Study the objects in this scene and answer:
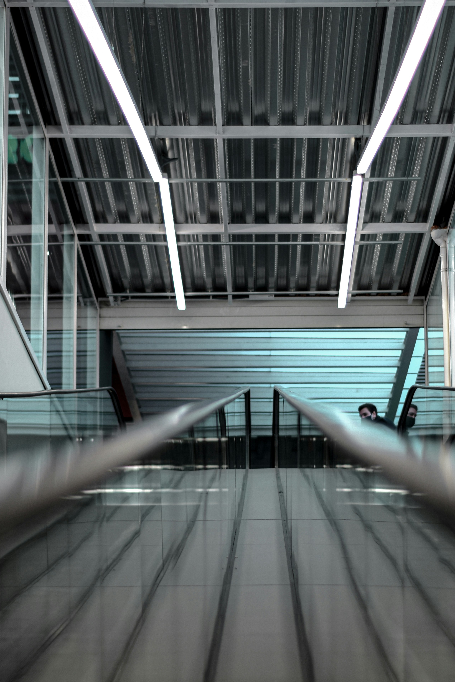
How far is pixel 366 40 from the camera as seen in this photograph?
9.63m

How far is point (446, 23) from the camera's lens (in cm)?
956

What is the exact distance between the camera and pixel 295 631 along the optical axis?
257cm

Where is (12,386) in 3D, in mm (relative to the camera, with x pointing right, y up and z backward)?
(-2802, -588, -9793)

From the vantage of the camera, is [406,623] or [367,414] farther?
[367,414]

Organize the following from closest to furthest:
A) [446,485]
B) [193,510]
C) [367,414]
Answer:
[446,485] → [193,510] → [367,414]

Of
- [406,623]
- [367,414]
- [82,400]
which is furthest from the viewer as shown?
[367,414]

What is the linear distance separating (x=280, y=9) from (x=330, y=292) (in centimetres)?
625

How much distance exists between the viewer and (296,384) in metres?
17.3

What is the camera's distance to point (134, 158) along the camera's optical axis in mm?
11573

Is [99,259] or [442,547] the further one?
[99,259]

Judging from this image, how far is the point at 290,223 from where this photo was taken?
12.7 m

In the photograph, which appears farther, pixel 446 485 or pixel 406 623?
pixel 406 623

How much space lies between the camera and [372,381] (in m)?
17.1

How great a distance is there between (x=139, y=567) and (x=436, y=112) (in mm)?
10308

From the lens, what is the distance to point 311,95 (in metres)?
10.4

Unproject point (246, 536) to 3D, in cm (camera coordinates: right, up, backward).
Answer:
(12, -120, -457)

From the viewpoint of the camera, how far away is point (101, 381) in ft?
49.7

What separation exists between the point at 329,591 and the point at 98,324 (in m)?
13.2

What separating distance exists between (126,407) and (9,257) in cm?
847

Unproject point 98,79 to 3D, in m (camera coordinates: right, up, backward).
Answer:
(-1.84, 3.75, -10.54)

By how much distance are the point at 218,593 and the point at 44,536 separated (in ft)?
6.57

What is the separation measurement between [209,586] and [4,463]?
5.79ft
